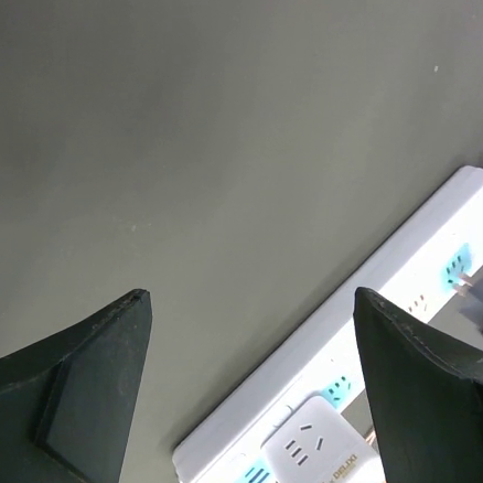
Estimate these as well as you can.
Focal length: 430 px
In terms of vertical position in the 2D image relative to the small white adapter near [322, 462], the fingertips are further up.
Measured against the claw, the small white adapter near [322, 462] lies right.
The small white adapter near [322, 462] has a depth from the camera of 24.8 cm.
